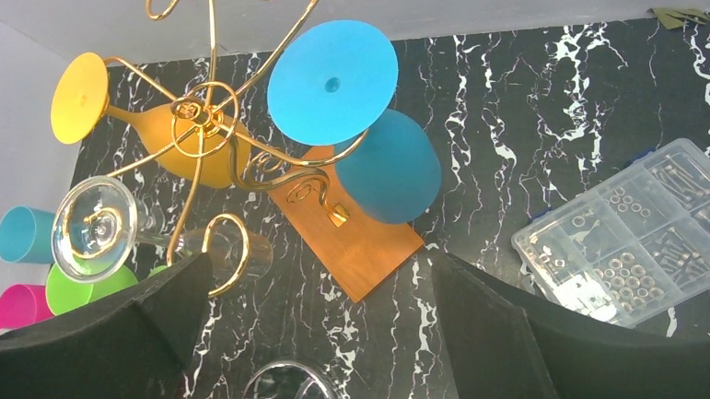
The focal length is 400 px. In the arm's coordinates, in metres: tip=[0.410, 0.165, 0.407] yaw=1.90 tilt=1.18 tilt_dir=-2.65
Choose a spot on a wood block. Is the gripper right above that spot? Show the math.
Wood block: pixel (361, 249)
Going straight down, the gripper lands at: (437, 302)
Error right in the picture ≈ -0.089 m
Error up in the picture ≈ 0.071 m
Picture right, in the arm's axes = (cos(yaw), sin(yaw)) = (cos(1.90), sin(1.90)) = (-0.323, 0.946)
Picture up, in the arm's axes = (-sin(yaw), cos(yaw)) = (-0.946, -0.323)
Move = error right × picture right + error up × picture up = -0.089 × (-0.323, 0.946) + 0.071 × (-0.946, -0.323) = (-0.038, -0.107) m
New position = tip + move = (0.410, 0.165) + (-0.038, -0.107) = (0.372, 0.058) m
Distance to move = √((-0.038)² + (-0.107)²) = 0.114 m
Lined up (within 0.02 m)? 0.114 ≥ 0.02, so no
